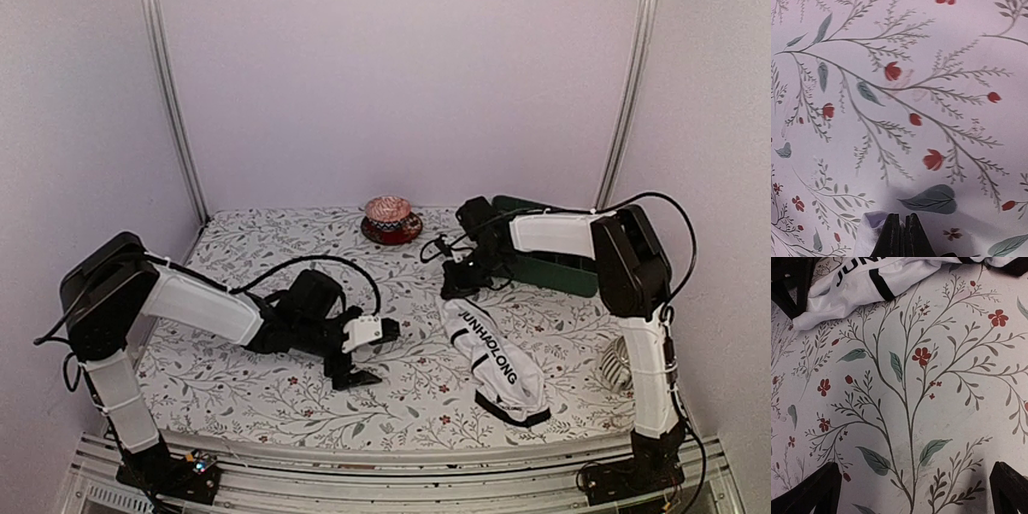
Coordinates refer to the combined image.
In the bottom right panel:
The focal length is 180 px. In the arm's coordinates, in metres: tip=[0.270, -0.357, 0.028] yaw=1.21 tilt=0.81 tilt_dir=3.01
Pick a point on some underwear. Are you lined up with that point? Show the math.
Underwear: at (879, 276)
Spot straight below the gripper: (924, 469)
Error right in the picture ≈ -0.036 m
Error up in the picture ≈ 0.165 m
Picture right, in the arm's axes = (cos(yaw), sin(yaw)) = (cos(1.21), sin(1.21)) = (0.353, 0.936)
Picture up, in the arm's axes = (-sin(yaw), cos(yaw)) = (-0.936, 0.353)
Move = error right * picture right + error up * picture up = -0.036 * (0.353, 0.936) + 0.165 * (-0.936, 0.353) = (-0.167, 0.025) m
Goal = tip + move = (0.270, -0.357) + (-0.167, 0.025) = (0.103, -0.332) m
Length of the move = sqrt((-0.167)^2 + 0.025^2) = 0.169 m
Lined up (within 0.02 m)? 0.169 >= 0.02, so no
